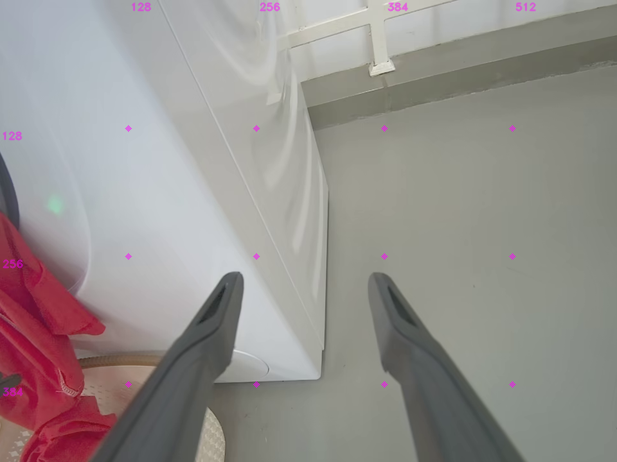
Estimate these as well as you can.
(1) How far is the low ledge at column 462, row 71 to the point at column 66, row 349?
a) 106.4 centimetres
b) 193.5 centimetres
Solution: a)
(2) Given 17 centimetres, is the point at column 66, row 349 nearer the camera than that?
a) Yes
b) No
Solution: b)
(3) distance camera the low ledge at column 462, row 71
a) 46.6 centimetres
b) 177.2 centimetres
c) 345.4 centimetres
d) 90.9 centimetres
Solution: d)
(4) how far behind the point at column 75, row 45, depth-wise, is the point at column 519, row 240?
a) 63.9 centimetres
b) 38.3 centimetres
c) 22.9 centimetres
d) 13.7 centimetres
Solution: b)
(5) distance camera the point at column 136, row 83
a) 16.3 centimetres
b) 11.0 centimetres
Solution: a)
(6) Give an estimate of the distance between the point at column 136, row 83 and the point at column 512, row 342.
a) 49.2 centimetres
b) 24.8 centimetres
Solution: a)
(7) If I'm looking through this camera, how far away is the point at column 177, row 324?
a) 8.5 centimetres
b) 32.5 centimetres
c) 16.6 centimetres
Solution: b)
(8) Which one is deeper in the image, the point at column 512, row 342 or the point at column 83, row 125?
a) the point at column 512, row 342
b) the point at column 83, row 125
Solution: a)
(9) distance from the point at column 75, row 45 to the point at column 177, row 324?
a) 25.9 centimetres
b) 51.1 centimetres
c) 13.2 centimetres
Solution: a)
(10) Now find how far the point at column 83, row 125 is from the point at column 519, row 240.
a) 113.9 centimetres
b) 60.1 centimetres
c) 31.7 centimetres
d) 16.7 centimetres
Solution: b)
